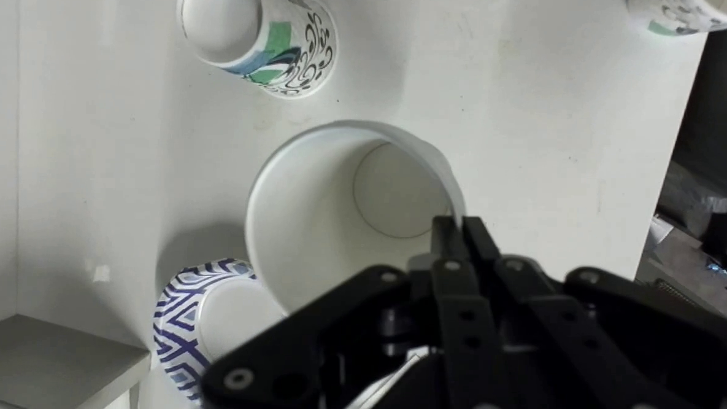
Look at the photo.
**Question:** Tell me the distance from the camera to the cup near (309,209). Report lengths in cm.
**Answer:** 22.9 cm

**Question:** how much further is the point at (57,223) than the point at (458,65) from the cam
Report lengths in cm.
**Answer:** 11.2 cm

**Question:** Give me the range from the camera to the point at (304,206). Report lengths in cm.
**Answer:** 22.5 cm

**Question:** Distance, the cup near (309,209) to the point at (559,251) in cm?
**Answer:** 23.6 cm

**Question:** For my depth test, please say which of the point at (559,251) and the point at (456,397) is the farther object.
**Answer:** the point at (559,251)

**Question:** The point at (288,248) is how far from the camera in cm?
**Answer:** 21.6 cm

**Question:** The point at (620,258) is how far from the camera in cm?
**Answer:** 35.8 cm

